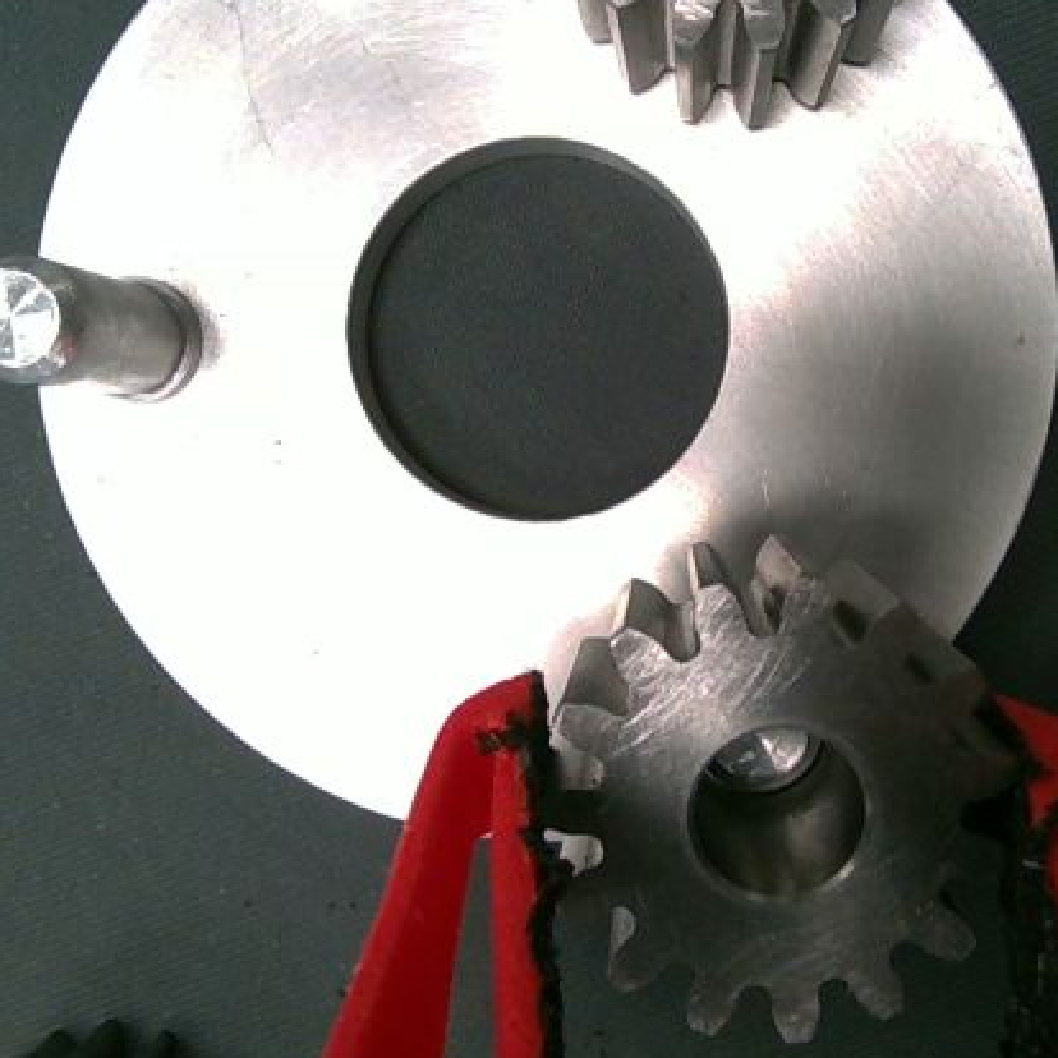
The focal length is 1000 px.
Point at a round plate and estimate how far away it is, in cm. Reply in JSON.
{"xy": [374, 29], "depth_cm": 12.8}
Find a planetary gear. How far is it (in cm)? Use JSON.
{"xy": [834, 783], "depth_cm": 9.1}
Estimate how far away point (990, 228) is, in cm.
12.8
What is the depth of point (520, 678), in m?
0.090
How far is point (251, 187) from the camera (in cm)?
12.9
